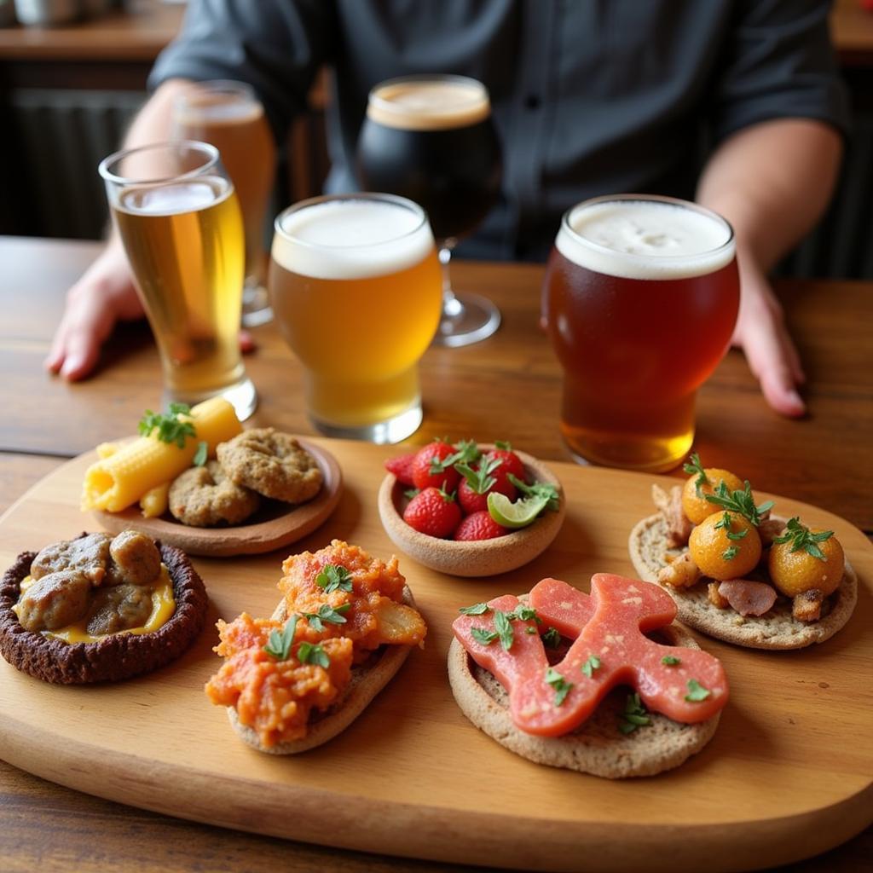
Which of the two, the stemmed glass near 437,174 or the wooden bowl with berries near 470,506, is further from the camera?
the stemmed glass

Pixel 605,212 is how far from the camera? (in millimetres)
689mm

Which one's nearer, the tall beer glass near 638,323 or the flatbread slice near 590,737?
the flatbread slice

